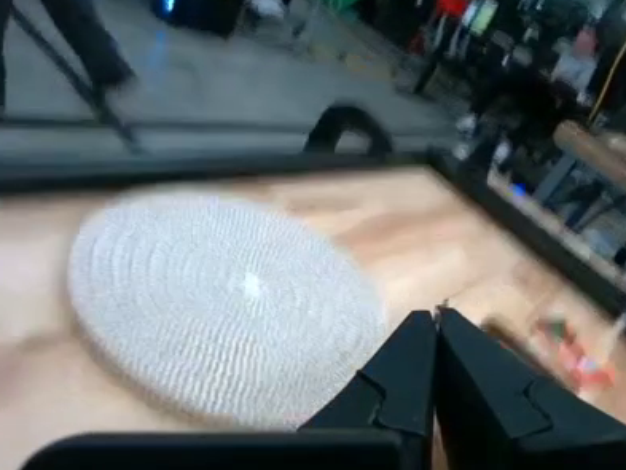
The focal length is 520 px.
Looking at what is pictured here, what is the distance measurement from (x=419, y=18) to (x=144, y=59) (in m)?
2.21

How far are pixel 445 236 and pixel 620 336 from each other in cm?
22.5

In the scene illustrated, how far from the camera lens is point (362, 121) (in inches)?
23.20

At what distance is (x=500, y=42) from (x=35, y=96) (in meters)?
2.70

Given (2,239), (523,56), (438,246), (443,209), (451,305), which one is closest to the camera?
(2,239)

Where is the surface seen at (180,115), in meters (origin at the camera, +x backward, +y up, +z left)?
(-2.298, 0.505, 0.548)

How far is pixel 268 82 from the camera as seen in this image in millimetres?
3079

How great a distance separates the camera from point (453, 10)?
3.38 m

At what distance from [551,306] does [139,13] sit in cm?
306.3

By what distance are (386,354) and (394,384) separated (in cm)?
1.1

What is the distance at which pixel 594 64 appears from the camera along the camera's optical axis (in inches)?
123.77

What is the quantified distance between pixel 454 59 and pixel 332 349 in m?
3.62

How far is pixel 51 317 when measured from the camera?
260mm

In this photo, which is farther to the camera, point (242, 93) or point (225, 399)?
point (242, 93)

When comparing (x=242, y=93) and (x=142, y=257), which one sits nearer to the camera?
(x=142, y=257)

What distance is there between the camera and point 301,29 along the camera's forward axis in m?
3.79

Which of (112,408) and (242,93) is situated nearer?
(112,408)

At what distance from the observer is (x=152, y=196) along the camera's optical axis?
35.7cm

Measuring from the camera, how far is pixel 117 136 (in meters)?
1.96

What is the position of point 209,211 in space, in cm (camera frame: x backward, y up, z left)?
(-37.2, 1.6, 7.0)

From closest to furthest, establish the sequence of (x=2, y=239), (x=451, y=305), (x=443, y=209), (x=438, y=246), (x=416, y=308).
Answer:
(x=2, y=239) < (x=416, y=308) < (x=451, y=305) < (x=438, y=246) < (x=443, y=209)

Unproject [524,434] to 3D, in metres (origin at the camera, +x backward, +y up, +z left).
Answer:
(-0.055, -0.023, -0.024)

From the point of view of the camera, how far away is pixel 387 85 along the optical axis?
4.04 meters
